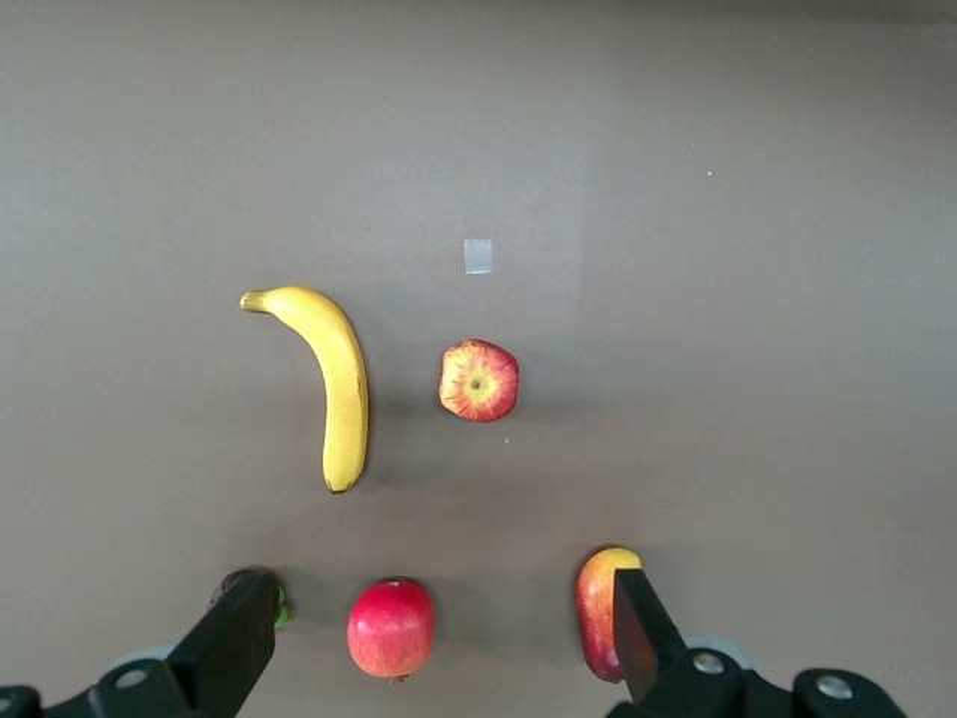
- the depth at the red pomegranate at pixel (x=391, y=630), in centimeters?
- Roughly 48.3 centimeters from the viewpoint.
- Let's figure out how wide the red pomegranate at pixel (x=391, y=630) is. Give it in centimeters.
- Roughly 7.6 centimeters.
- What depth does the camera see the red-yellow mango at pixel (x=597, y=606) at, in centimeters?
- That's 50.3 centimeters.
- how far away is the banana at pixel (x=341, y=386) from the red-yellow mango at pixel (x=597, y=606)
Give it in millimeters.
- Just about 291 millimeters.
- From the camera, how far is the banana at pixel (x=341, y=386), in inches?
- I'd estimate 19.1 inches.
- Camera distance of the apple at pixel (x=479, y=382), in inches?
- Somewhere near 18.3 inches.
